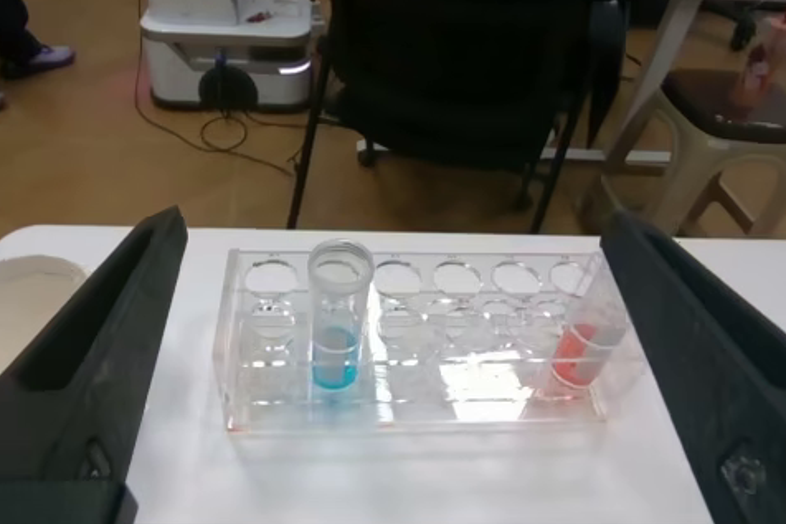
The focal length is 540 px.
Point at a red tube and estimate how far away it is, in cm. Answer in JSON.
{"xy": [585, 344], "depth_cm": 29.2}
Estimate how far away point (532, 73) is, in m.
0.928
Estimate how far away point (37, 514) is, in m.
0.066
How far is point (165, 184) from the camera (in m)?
1.597
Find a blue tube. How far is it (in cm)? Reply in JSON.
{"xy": [336, 319], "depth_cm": 25.9}
